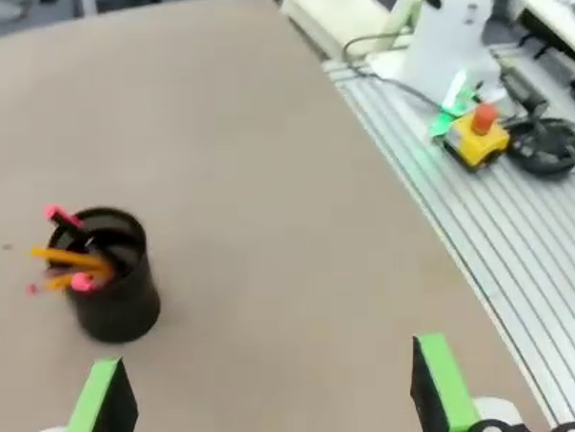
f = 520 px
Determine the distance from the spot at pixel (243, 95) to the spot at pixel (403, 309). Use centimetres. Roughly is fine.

The real-world distance between the spot at pixel (243, 95) and the spot at pixel (403, 309) is approximately 35 centimetres.

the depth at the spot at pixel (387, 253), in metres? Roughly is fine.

Measured from the camera, the spot at pixel (387, 253) is 0.54 metres away.

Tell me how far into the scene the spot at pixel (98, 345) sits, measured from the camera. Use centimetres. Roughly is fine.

The spot at pixel (98, 345) sits 44 centimetres from the camera.

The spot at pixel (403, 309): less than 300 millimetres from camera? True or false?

false

